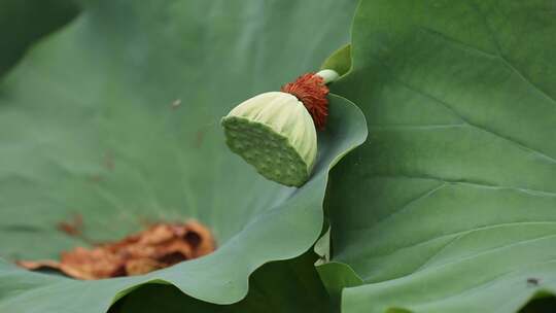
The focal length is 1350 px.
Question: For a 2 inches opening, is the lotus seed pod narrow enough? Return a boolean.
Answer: false

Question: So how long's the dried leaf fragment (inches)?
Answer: 6.8 inches

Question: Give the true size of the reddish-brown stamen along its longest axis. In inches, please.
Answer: 1.6 inches

